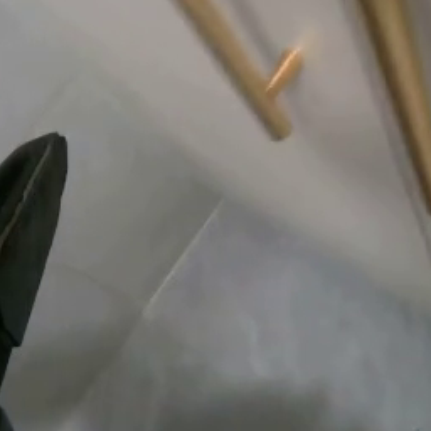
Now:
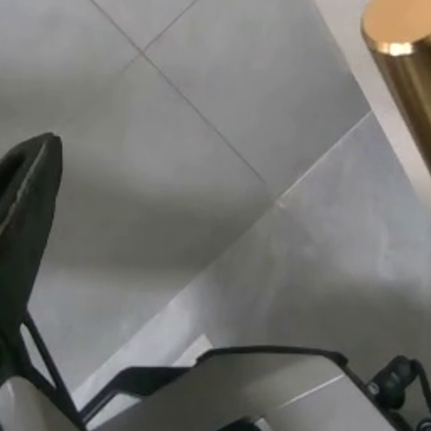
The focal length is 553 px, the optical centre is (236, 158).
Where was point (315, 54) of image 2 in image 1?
[145, 179]
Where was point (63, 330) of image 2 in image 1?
out of view
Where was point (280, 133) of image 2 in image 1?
[129, 257]
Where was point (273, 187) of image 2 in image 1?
[136, 306]
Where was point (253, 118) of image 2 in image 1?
[97, 251]
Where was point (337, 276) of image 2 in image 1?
[215, 382]
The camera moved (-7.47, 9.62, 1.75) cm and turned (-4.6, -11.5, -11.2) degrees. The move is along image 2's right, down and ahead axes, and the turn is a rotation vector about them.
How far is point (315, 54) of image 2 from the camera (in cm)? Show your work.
Same point in image 1: (145, 179)
Lens distortion: small
With the camera's turn undone = (145, 179) rotated by (4.6, 11.5, 11.2) degrees = (258, 128)
Shift in y = 128 - 54 = 74 px
Pixels from centre = 128 - 158 = -30 px
Depth = (focal length * move down - pixels from centre * move ahead) / shift = (553 * 9.62 - (-30) * 1.75) / 74 = (5319.86 - (-52.5)) / 74 = 5372.36 / 74 = 72.6 cm
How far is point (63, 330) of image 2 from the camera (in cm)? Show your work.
Same point in image 1: out of view, so can't triangulate
Depth by eye ~ 87.2 cm
